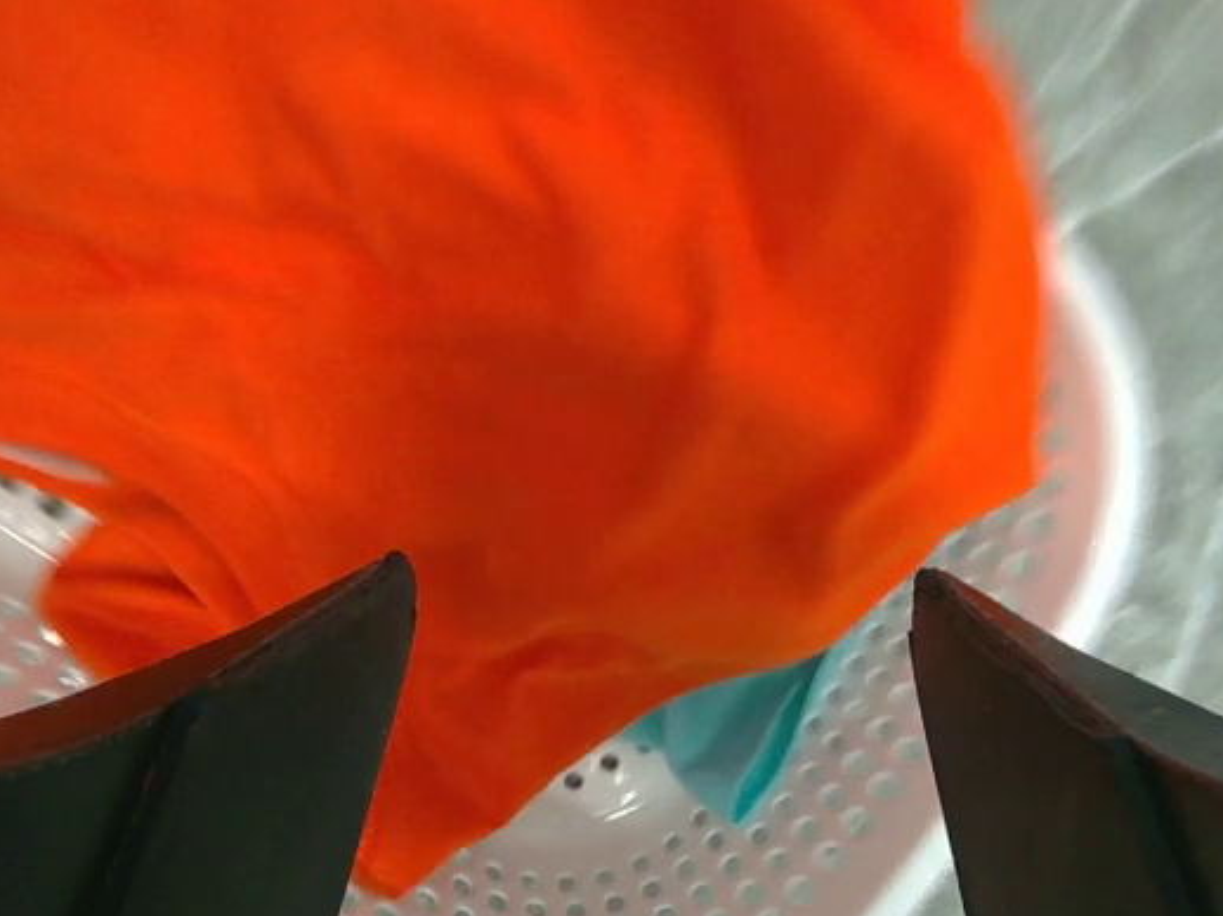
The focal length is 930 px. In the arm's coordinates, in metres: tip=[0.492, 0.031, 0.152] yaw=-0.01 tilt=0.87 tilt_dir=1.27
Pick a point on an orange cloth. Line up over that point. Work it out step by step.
Orange cloth: at (560, 251)
Where the gripper would land: (582, 536)
Offset right in the image ≈ -0.008 m
Offset up in the image ≈ 0.061 m
Image right, in the arm's axes = (cos(yaw), sin(yaw)) = (cos(-0.01), sin(-0.01)) = (1.000, -0.010)
Image up, in the arm's axes = (-sin(yaw), cos(yaw)) = (0.010, 1.000)
Move = offset right × image right + offset up × image up = -0.008 × (1.000, -0.010) + 0.061 × (0.010, 1.000) = (-0.007, 0.061) m
Goal = tip + move = (0.492, 0.031) + (-0.007, 0.061) = (0.485, 0.092) m
Distance to move = √((-0.007)² + 0.061²) = 0.061 m
Lined up before the move (within 0.02 m)? 0.061 ≥ 0.02, so no
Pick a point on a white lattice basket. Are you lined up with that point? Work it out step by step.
White lattice basket: at (617, 912)
Where the gripper would land: (582, 536)
Offset right in the image ≈ 0.018 m
Offset up in the image ≈ -0.113 m
Image right, in the arm's axes = (cos(yaw), sin(yaw)) = (cos(-0.01), sin(-0.01)) = (1.000, -0.010)
Image up, in the arm's axes = (-sin(yaw), cos(yaw)) = (0.010, 1.000)
Move = offset right × image right + offset up × image up = 0.018 × (1.000, -0.010) + (-0.113) × (0.010, 1.000) = (0.017, -0.113) m
Goal = tip + move = (0.492, 0.031) + (0.017, -0.113) = (0.509, -0.082) m
Distance to move = √(0.017² + (-0.113)²) = 0.114 m
Lined up (within 0.02 m)? 0.114 ≥ 0.02, so no
